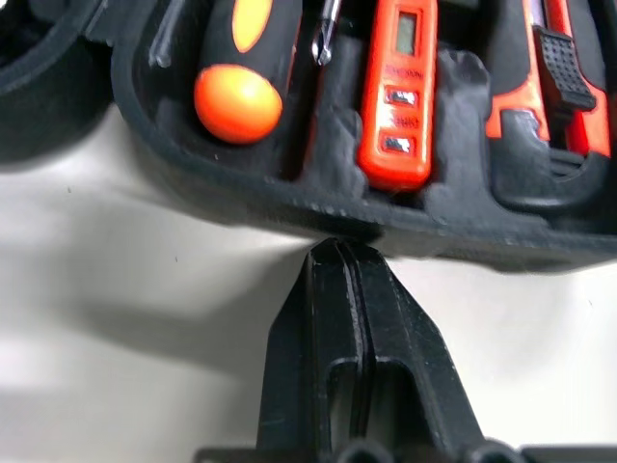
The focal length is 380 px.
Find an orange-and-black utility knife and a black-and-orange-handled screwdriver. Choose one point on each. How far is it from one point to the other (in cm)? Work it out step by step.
Orange-and-black utility knife: at (547, 127), depth ≈ 10.5 cm
Black-and-orange-handled screwdriver: at (252, 34), depth ≈ 9.1 cm
Gap in the image plane ≈ 8.2 cm
Depth gap = 10.5 - 9.1 = 1.4 cm
Straight-line distance = √(gap in the image plane² + depth gap²) = √(8.2² + 1.4²) = 8.3 cm
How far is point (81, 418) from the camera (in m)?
0.079
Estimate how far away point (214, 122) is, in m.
0.089
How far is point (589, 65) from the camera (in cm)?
11.0
